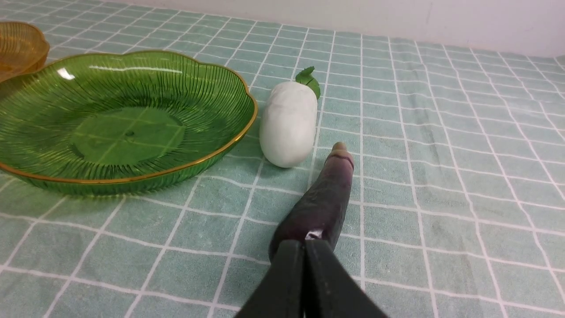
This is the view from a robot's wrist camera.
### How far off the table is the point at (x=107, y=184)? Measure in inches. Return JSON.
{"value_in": 1.3}

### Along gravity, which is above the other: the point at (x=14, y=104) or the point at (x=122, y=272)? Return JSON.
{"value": "point at (x=14, y=104)"}

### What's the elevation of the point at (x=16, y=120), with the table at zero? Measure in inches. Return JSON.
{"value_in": 0.7}

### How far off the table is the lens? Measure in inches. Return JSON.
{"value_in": 8.9}

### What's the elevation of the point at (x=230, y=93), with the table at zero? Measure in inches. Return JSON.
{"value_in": 1.0}

